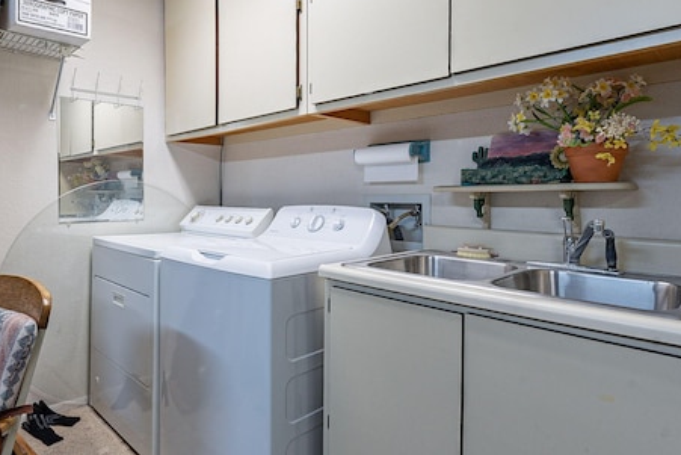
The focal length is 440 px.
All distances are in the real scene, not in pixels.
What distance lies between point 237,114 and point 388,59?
2.92ft

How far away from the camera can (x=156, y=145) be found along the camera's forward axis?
262cm

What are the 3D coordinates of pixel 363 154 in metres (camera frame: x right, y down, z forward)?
(0.10, -0.34, 2.02)

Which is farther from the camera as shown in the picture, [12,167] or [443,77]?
[12,167]

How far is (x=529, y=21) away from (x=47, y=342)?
8.65ft

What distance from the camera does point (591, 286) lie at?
1.45m

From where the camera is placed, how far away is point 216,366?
1587 millimetres

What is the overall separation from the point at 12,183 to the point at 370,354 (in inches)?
79.2

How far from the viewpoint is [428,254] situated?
1.79 metres

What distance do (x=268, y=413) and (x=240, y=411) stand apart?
127 mm

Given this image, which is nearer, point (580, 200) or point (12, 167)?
point (580, 200)

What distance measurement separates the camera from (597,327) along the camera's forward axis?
97cm

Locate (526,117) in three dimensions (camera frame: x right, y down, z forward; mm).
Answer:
(631, -384, 1549)

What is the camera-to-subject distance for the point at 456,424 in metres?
1.20

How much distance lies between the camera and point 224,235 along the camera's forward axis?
7.66 feet

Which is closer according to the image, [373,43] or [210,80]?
[373,43]

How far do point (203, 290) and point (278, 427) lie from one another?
539 mm

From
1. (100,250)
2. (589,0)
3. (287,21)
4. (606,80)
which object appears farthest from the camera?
(100,250)

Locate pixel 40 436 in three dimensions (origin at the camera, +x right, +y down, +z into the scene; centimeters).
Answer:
(-149, 103, 211)

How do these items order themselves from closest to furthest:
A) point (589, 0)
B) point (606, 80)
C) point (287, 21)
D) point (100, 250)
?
point (589, 0)
point (606, 80)
point (287, 21)
point (100, 250)

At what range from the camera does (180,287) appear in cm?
172

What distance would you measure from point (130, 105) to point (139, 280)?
3.86 feet

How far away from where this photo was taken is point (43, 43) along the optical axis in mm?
1875
